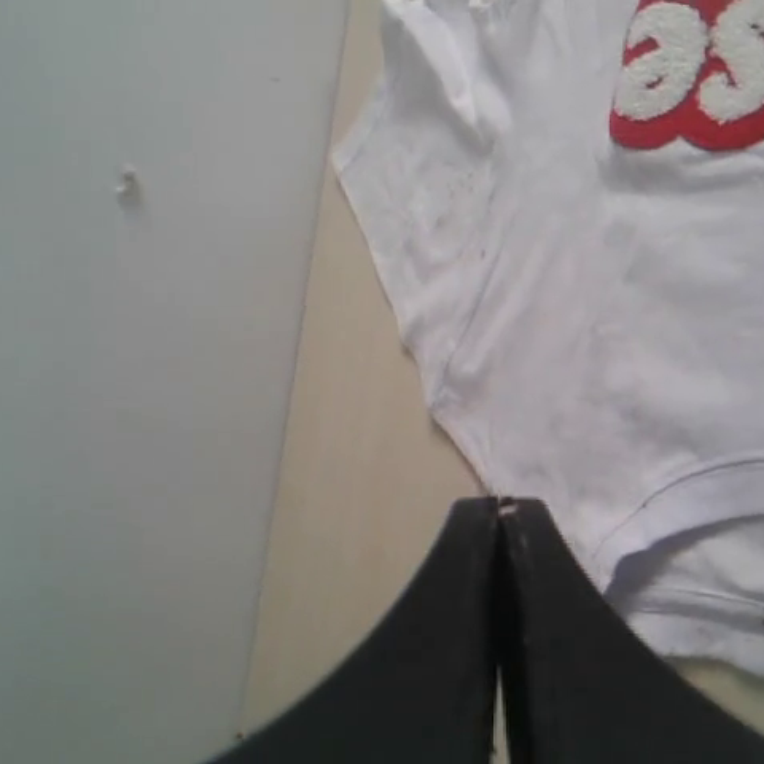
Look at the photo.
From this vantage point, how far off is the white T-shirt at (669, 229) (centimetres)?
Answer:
In this image, the depth of the white T-shirt is roughly 31 cm.
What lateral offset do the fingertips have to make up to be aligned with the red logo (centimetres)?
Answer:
Laterally, the red logo lies away from the gripper tips by 8 cm to the right.
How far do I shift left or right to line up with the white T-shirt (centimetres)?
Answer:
Laterally, the white T-shirt lies away from the gripper tips by 7 cm to the right.
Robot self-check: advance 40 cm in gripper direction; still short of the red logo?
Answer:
no
